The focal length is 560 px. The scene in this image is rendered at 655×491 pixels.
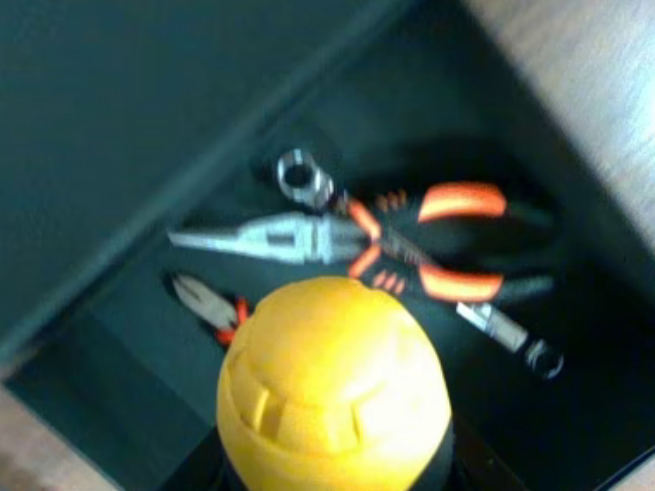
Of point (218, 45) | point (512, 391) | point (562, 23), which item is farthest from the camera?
point (512, 391)

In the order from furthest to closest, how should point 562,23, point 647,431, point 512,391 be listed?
point 512,391, point 562,23, point 647,431

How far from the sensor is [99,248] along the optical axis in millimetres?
178

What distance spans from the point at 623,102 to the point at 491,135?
65 mm

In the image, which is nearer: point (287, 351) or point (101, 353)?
point (287, 351)

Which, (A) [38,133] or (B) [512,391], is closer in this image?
(A) [38,133]

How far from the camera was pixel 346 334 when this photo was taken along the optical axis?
0.231 ft

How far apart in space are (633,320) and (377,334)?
233 millimetres

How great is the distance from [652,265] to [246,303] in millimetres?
168

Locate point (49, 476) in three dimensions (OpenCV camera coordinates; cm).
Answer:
(-13.7, 11.4, 28.1)

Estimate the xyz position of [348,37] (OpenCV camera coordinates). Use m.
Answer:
(0.006, -0.063, 0.169)

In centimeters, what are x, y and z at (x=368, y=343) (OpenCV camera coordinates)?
(0.5, 1.2, 7.0)

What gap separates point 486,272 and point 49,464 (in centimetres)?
23.3

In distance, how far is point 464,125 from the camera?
0.25m

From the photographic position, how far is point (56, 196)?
184 millimetres

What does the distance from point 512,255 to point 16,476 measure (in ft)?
0.87

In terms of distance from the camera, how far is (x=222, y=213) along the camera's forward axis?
25.6 cm

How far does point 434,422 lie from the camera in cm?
7.4

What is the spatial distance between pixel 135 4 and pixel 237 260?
11.6 cm

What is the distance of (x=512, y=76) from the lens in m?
0.18

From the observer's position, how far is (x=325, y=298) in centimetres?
7.5

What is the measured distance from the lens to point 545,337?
271 mm

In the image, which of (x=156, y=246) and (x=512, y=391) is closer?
(x=156, y=246)
